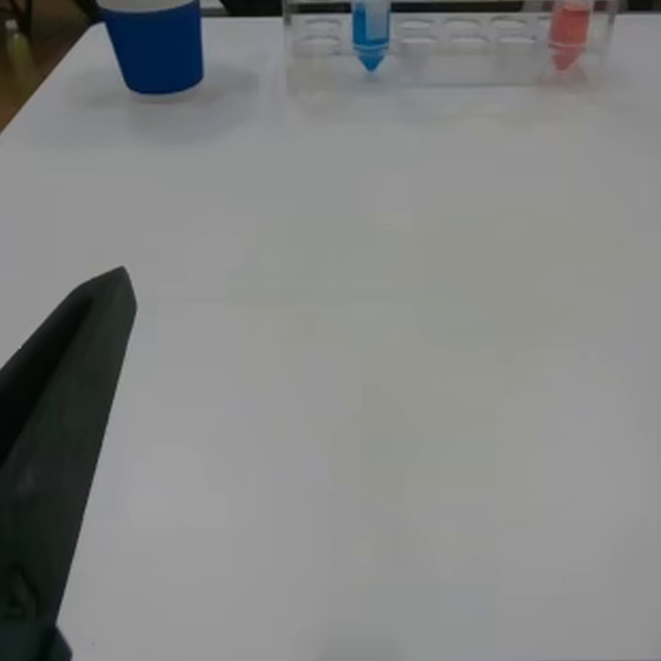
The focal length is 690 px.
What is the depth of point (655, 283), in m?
0.346
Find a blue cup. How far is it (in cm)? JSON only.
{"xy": [141, 32], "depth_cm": 46.4}
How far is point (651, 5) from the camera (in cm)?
281.4
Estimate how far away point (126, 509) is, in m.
0.255
